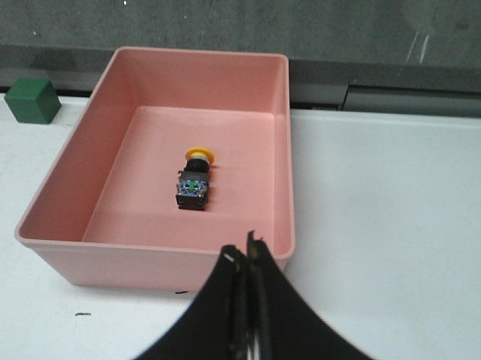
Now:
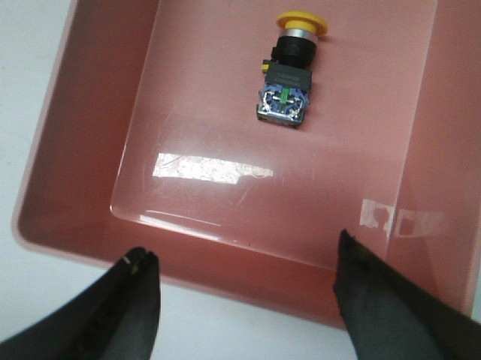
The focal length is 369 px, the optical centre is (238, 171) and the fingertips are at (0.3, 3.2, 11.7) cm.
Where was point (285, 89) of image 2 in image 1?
[192, 182]
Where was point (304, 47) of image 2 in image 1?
[201, 163]
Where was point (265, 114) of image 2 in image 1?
[181, 195]
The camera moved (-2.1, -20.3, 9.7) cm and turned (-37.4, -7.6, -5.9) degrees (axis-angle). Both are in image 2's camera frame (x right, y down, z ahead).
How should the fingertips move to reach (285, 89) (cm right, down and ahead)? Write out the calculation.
Match in image 1: (192, 182)
Lens distortion: small
Corrected for the turn = (192, 182) rotated by (37.4, 7.6, 5.9) degrees = (252, -96)
Disparity in y = -96 − 89 = -185 px
Pixels from centre = -96 − 171 = -267 px
Depth = (focal length × move down − pixels from centre × move ahead) ÷ disparity = (369 × (-20.3) − (-267) × 9.7) ÷ (-185) = (-7490.7 − (-2589.9)) ÷ (-185) = -4900.8 ÷ (-185) = 26.5 cm
Right of the camera = (x − centre x) × depth ÷ focal length = (285 − 238) × 26.5 ÷ 369 = 3.4 cm
Down from the camera = (y − centre y) × depth ÷ focal length = (89 − 171) × 26.5 ÷ 369 = -5.9 cm
From the fingertips = (right, down, depth) − fingertips = (3.4, -5.9, 26.5) − (0.3, 3.2, 11.7) = (3.1, -9.1, 14.8) cm
Is that point where the fingertips would close? no
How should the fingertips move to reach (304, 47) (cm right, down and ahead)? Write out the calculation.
Match in image 1: (201, 163)
Lens distortion: small
Corrected for the turn = (201, 163) rotated by (37.4, 7.6, 5.9) degrees = (265, -126)
Disparity in y = -126 − 47 = -173 px
Pixels from centre = -126 − 171 = -297 px
Depth = (focal length × move down − pixels from centre × move ahead) ÷ disparity = (369 × (-20.3) − (-297) × 9.7) ÷ (-173) = (-7490.7 − (-2880.9)) ÷ (-173) = -4609.8 ÷ (-173) = 26.6 cm
Right of the camera = (x − centre x) × depth ÷ focal length = (304 − 238) × 26.6 ÷ 369 = 4.8 cm
Down from the camera = (y − centre y) × depth ÷ focal length = (47 − 171) × 26.6 ÷ 369 = -8.9 cm
From the fingertips = (right, down, depth) − fingertips = (4.8, -8.9, 26.6) − (0.3, 3.2, 11.7) = (4.5, -12.1, 14.9) cm
Is that point where the fingertips would close? no
